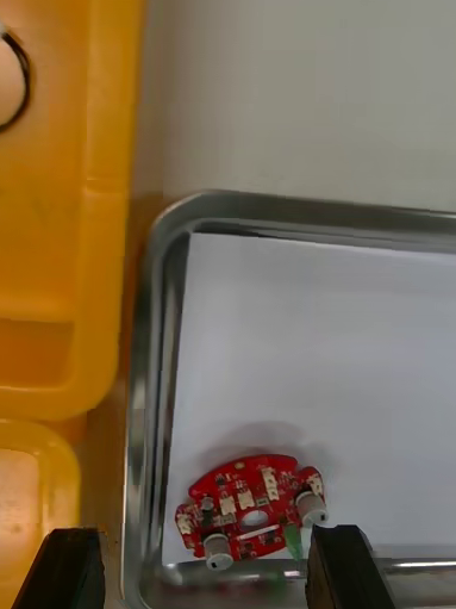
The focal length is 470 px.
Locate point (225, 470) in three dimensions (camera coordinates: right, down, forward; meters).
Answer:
(-0.001, 0.094, 0.262)

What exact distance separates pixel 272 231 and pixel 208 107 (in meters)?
0.067

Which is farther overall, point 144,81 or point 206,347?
point 206,347

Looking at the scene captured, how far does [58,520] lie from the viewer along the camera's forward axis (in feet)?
0.647

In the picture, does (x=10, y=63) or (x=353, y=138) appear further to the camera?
(x=353, y=138)

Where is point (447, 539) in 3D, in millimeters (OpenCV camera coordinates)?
(153, 165, 325)

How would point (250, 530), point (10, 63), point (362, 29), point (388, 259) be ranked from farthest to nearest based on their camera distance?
point (250, 530) > point (388, 259) > point (362, 29) > point (10, 63)

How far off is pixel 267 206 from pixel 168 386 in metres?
0.112

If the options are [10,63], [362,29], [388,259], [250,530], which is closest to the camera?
[10,63]

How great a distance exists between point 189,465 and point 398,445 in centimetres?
13.2

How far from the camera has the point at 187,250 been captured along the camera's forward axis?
0.236 metres

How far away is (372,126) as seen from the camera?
241 millimetres

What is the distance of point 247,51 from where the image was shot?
0.730 feet

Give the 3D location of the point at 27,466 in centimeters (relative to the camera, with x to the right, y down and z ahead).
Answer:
(-11.5, 9.3, 25.9)

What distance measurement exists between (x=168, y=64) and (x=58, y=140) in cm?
6.2

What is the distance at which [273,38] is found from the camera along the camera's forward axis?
0.223 meters

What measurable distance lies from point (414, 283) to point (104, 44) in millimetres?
198

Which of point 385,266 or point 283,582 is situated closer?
point 385,266

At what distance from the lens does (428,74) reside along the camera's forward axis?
23.9 cm

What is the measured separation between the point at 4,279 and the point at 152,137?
0.102 metres

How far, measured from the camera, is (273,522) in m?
0.291

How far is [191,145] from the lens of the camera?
0.229 meters

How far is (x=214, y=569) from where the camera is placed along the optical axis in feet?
0.897
